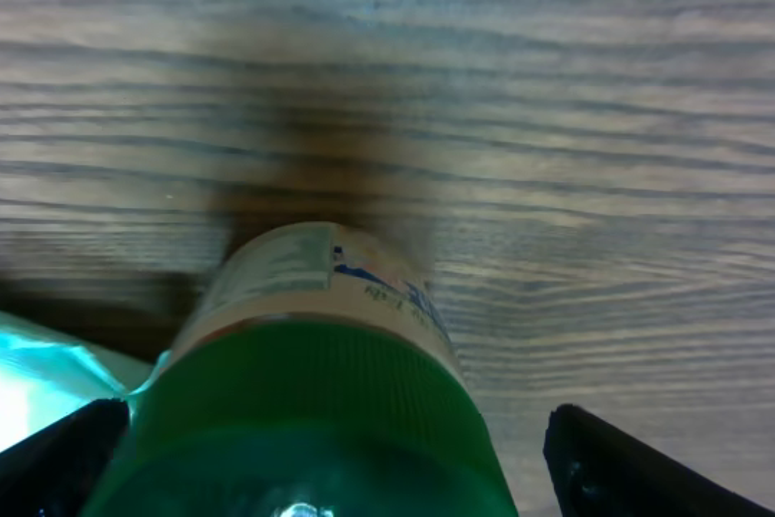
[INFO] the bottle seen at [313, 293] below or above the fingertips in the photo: above
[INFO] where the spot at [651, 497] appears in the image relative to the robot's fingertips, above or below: below
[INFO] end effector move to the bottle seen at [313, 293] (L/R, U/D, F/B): left: 0.004 m, up: 0.031 m, back: 0.000 m
